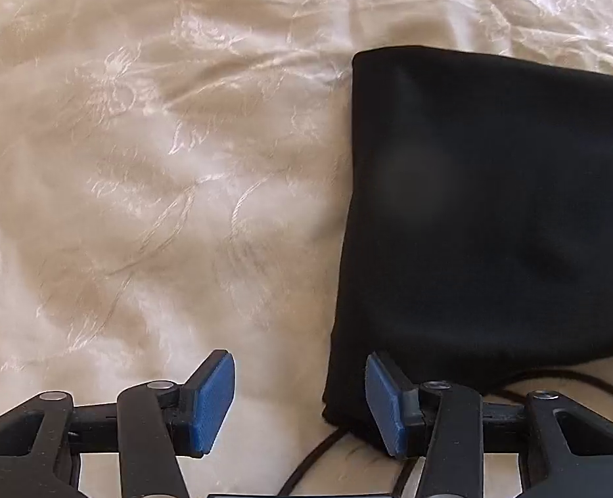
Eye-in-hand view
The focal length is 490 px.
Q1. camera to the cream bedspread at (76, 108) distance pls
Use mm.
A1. 281 mm

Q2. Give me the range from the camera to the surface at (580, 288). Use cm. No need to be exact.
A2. 22 cm

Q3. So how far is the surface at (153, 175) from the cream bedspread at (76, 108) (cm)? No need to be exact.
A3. 8 cm

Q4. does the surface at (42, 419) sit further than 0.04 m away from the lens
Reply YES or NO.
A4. YES

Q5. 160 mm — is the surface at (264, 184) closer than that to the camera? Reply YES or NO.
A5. NO

